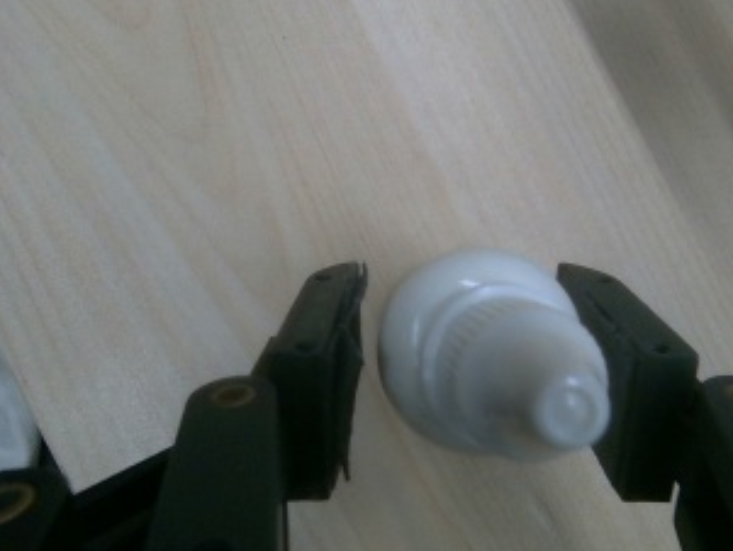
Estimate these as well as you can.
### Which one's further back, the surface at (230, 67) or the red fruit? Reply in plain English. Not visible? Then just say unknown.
unknown

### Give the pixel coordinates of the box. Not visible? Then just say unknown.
unknown

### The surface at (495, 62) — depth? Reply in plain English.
Looks like 13cm.

